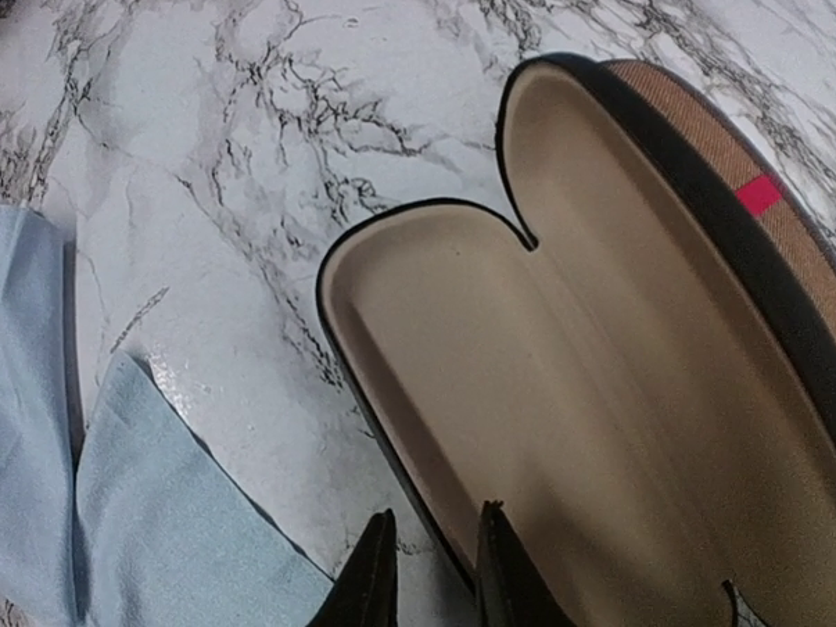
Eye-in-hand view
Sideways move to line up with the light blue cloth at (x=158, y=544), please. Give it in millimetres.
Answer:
left by 80 mm
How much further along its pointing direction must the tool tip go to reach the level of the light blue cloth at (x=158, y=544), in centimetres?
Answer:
~0.5 cm
